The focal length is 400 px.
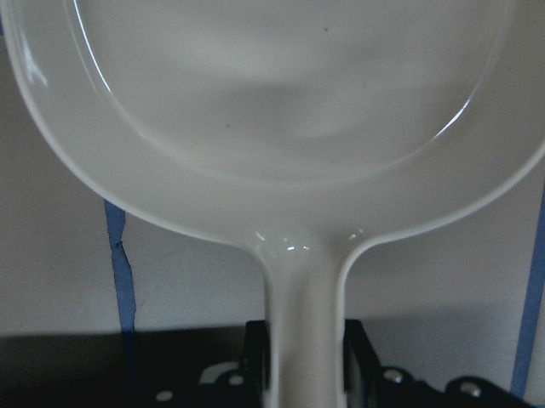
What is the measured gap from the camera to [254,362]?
0.413 feet

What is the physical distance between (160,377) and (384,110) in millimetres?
198

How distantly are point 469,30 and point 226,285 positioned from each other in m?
0.178

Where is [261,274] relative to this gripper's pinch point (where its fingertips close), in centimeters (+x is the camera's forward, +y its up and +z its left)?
(6.5, 1.8, 1.9)

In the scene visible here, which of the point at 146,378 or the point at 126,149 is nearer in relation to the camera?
the point at 126,149

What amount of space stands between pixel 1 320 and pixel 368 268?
8.35 inches

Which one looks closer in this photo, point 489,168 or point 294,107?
point 489,168

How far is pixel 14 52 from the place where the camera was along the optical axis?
0.480 ft

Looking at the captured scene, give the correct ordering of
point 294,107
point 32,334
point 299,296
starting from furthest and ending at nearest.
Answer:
point 32,334 → point 294,107 → point 299,296

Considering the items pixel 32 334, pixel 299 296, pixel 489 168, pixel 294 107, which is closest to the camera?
pixel 299 296

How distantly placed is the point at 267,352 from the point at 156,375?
12.8 centimetres

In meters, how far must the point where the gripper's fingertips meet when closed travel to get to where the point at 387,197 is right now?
0.073

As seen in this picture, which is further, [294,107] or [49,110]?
[294,107]

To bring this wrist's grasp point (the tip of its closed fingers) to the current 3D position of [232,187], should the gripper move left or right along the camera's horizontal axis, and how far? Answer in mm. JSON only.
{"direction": "left", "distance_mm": 31}

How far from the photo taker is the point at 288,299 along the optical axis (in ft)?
0.474

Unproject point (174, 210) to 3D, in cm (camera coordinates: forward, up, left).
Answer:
(15.7, -0.3, 3.9)

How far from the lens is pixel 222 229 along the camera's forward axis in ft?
0.508

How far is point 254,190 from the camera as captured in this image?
0.186 m

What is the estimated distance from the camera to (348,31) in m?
0.180

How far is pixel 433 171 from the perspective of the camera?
18.0cm

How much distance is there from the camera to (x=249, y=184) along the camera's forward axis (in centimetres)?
19.0

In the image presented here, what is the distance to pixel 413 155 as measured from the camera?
19.4cm

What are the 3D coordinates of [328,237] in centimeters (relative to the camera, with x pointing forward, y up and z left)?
(15.5, -1.3, -2.1)

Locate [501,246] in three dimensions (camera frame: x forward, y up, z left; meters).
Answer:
(0.226, -0.025, -0.130)

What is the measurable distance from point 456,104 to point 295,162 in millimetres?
82

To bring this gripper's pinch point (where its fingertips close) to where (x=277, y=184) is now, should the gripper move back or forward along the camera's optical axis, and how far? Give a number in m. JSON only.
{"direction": "forward", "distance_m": 0.032}

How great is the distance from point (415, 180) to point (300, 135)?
0.188ft
